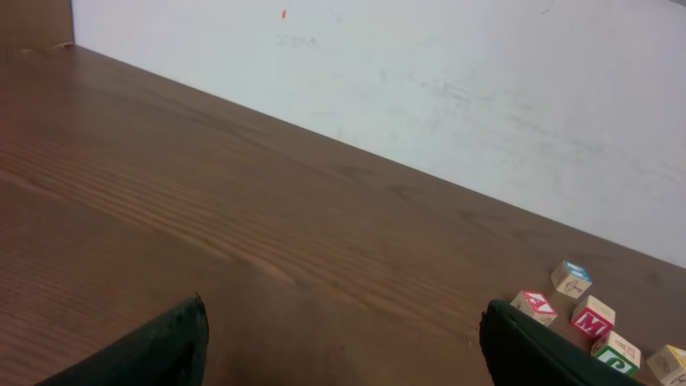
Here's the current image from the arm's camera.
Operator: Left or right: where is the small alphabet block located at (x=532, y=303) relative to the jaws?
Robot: right
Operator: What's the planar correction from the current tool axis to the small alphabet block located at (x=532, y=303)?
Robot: right 19.1 cm / down 18.5 cm
